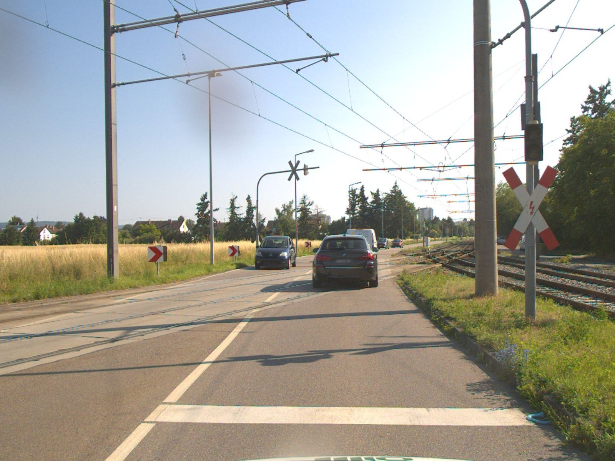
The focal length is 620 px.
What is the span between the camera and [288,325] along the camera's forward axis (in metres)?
10.1

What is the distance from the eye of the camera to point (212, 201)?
29105 mm

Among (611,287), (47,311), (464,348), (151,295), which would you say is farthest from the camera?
(611,287)

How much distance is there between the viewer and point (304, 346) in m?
8.31

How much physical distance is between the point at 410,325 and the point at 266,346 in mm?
2909

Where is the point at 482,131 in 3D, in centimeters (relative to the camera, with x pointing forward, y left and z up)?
(1291, -367, 198)

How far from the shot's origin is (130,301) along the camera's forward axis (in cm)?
1429

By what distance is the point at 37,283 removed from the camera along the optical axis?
1525cm

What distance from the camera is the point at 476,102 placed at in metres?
13.0

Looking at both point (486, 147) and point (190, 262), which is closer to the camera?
point (486, 147)

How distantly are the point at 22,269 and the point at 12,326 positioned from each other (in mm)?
7119

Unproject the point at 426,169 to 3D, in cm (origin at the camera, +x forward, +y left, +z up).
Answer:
(4058, -783, 386)

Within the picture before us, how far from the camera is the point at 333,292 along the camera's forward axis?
50.7 feet

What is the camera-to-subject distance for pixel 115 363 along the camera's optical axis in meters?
7.09

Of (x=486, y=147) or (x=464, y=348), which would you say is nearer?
(x=464, y=348)

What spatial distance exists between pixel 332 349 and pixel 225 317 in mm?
3257

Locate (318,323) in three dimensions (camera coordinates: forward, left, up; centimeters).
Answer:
(1038, -18, -147)

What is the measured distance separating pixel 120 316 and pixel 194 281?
32.5 ft

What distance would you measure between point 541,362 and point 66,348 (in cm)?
580

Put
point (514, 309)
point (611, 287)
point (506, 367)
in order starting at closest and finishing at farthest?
point (506, 367)
point (514, 309)
point (611, 287)

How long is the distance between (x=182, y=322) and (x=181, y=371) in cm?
385

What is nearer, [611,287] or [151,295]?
[151,295]

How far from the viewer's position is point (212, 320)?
34.4 feet
